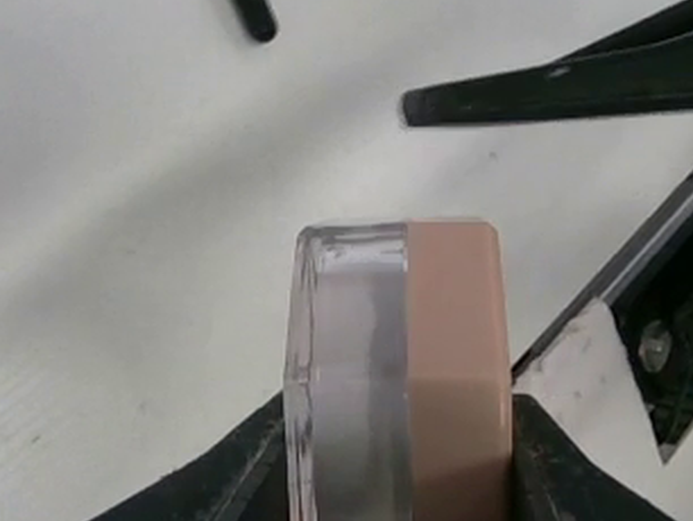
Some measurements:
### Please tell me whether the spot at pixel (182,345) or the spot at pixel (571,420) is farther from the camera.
The spot at pixel (571,420)

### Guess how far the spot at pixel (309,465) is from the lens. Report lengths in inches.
4.4 inches

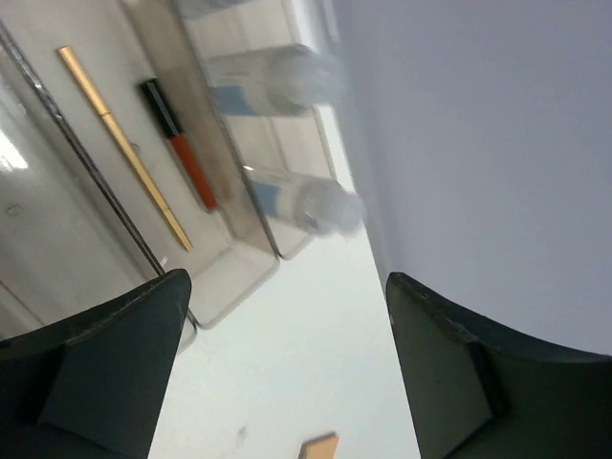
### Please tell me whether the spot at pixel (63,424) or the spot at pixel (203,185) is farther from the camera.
The spot at pixel (203,185)

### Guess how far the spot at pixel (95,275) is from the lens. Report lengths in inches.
9.7 inches

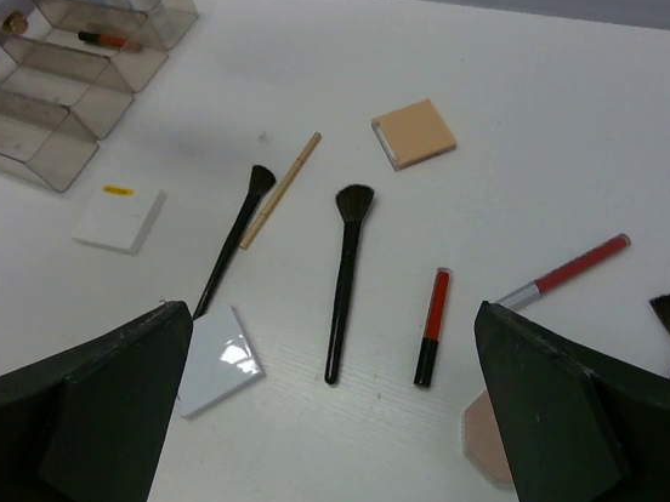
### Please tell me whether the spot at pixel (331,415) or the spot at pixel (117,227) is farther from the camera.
The spot at pixel (117,227)

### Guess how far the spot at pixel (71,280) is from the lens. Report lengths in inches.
18.9 inches

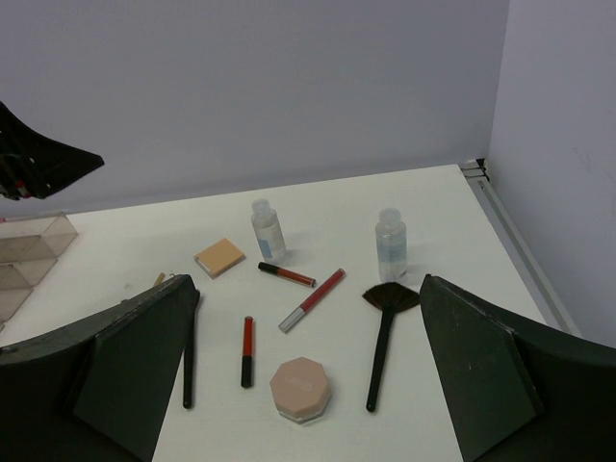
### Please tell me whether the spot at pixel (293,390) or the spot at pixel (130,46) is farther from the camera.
The spot at pixel (130,46)

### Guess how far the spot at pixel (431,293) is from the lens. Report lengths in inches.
5.3 inches

